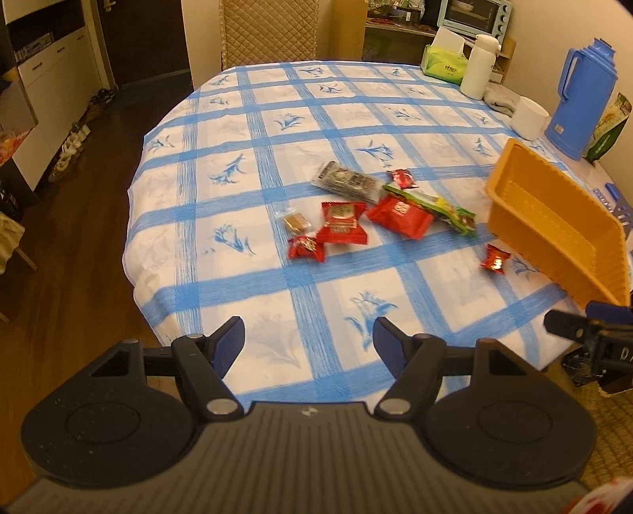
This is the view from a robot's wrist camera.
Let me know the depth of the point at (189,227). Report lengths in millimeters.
323 mm.
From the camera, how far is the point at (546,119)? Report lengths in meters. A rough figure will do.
0.46 m.
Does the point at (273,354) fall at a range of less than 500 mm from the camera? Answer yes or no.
Yes.
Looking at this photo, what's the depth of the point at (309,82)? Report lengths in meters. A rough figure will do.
0.57 m.
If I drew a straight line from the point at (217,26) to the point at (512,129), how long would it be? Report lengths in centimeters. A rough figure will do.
130 cm.
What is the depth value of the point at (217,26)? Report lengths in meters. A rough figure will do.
1.05 m.
